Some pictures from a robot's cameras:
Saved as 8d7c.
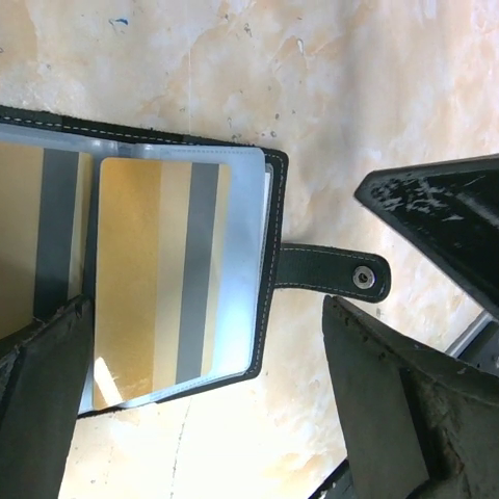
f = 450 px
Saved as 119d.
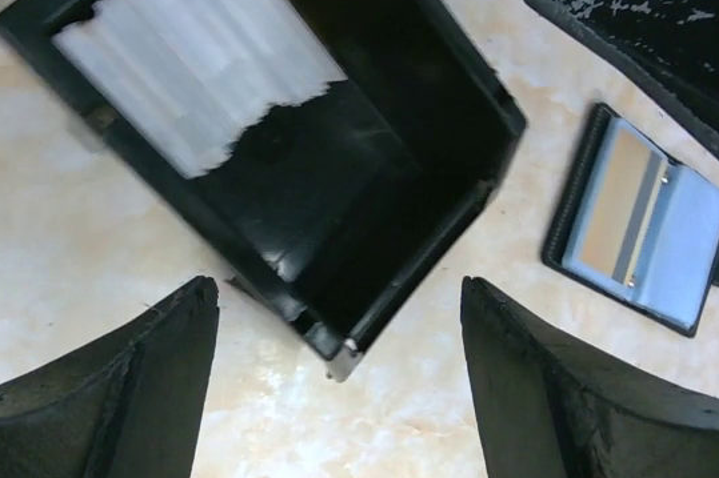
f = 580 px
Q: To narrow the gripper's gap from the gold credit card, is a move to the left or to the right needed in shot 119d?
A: right
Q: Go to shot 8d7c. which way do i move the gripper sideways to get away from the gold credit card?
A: right
